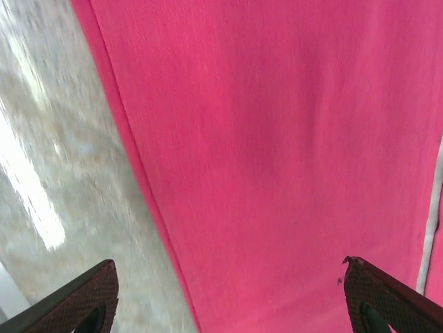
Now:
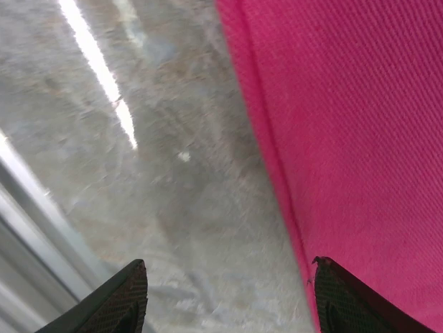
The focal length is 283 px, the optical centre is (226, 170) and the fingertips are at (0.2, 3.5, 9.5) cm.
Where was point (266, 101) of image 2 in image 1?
[147, 174]
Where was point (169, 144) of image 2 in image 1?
[87, 201]
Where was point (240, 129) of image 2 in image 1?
[133, 191]
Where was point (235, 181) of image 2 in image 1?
[132, 224]
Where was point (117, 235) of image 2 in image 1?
[41, 270]
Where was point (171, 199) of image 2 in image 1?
[87, 238]
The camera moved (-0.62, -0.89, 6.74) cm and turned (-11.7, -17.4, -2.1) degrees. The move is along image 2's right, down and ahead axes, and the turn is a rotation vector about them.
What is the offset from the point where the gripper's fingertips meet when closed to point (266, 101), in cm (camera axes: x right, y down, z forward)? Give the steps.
Same point in image 1: (147, 174)
Lens distortion: small
Without the rotation = (147, 174) rotated by (11.7, 17.4, 2.1) degrees = (236, 115)
Parallax in x = 236 - 266 = -30 px
Pixels from centre = 236 - 226 = 10 px
Depth = (focal length · move right - pixels from centre · move ahead) / parallax = (283 · (-0.62) - 10 · 6.74) / (-30) = (-175.46 - 67.4) / (-30) = -242.86 / (-30) = 8.1 cm
Right of the camera = (x - centre x) · depth / focal length = (266 - 226) · 8.1 / 283 = 1.1 cm
Down from the camera = (y - centre y) · depth / focal length = (101 - 170) · 8.1 / 283 = -2.0 cm
From the fingertips = (right, down, depth) - fingertips = (1.1, -2.0, 8.1) - (0.2, 3.5, 9.5) = (0.9, -5.5, -1.4) cm
Between the fingers? no
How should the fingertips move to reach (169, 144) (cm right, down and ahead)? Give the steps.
Same point in image 1: (87, 201)
Lens distortion: small, but there's too little parallax to triangulate reliably
Depth ≈ 9.2 cm
Right of the camera = (x - centre x) · depth / focal length = (169 - 226) · 9.2 / 283 = -1.9 cm
Down from the camera = (y - centre y) · depth / focal length = (144 - 170) · 9.2 / 283 = -0.8 cm
From the fingertips = (right, down, depth) - fingertips = (-1.9, -0.8, 9.2) - (0.2, 3.5, 9.5) = (-2.1, -4.3, -0.3) cm
Between the fingers? no
